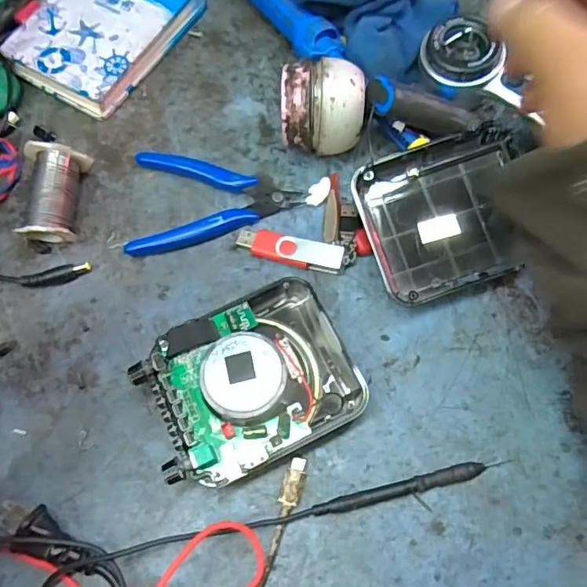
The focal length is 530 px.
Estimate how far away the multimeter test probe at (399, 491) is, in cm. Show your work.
Opposite edges: (314, 511), (510, 459)
True size: about 11.6 cm
Apparent size = sqrt((510 - 314)^2 + (511 - 459)^2) = 203 px
Distance = focal length * true size / apparent size = 530 * 11.6 / 203 = 30.3 cm
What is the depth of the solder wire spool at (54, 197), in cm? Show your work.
Opposite edges: (60, 143), (43, 241)
True size: about 7.0 cm
Apparent size = sqrt((60 - 43)^2 + (241 - 143)^2) = 99 px
Distance = focal length * true size / apparent size = 530 * 7.0 / 99 = 37.5 cm
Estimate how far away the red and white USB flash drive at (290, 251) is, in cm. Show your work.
Opposite edges: (236, 239), (344, 262)
True size: about 7.5 cm
Apparent size = sqrt((344 - 236)^2 + (262 - 239)^2) = 110 px
Distance = focal length * true size / apparent size = 530 * 7.5 / 110 = 36.1 cm
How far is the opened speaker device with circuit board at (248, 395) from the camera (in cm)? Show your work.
Opposite edges: (161, 473), (362, 373)
True size: about 13.2 cm
Apparent size = sqrt((362 - 161)^2 + (473 - 373)^2) = 225 px
Distance = focal length * true size / apparent size = 530 * 13.2 / 225 = 31.1 cm
